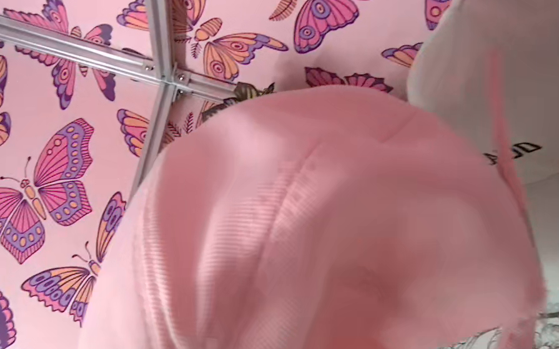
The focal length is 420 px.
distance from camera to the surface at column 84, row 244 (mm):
714
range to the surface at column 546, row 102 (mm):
288
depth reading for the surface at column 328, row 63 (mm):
688
